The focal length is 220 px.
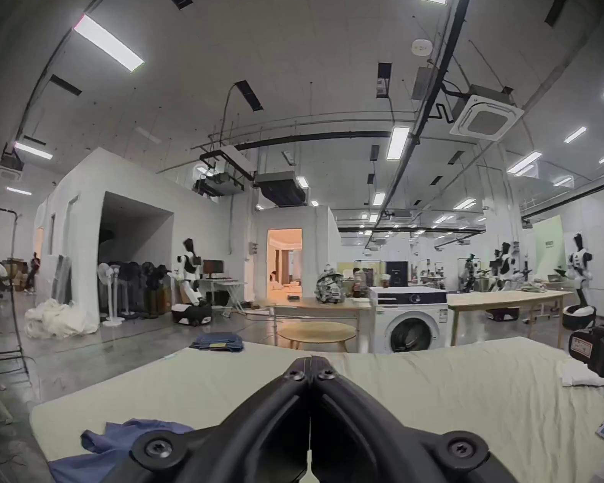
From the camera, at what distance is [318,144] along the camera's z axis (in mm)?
7210

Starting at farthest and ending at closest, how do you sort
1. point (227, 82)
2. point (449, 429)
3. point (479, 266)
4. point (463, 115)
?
point (479, 266), point (227, 82), point (463, 115), point (449, 429)

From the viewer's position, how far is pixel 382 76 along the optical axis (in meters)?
3.953

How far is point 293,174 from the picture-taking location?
5646 millimetres

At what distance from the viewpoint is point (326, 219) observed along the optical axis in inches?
269.49

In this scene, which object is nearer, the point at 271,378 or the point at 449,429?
the point at 449,429

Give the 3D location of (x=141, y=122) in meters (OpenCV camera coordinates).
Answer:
(-4.824, -3.721, 4.863)

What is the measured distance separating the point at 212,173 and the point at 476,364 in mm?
6765

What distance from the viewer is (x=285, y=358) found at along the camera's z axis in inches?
37.85

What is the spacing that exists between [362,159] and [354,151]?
23.51 inches

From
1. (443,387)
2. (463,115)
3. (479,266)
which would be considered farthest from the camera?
(479,266)

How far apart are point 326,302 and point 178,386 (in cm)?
140.6

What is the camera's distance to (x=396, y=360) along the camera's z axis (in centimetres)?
87.4

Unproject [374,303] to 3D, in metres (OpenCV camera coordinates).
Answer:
(0.560, 0.469, 1.568)

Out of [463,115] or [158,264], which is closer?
[463,115]

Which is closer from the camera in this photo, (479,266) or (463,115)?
(463,115)

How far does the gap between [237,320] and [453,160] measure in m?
9.100

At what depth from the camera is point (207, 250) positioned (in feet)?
19.190

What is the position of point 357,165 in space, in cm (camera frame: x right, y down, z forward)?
(220.1, -312.5, 836.9)

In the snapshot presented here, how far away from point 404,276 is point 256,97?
7.648 metres

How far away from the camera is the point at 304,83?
14.414 ft

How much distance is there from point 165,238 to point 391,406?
18.286 feet

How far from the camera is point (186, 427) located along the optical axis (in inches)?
14.61
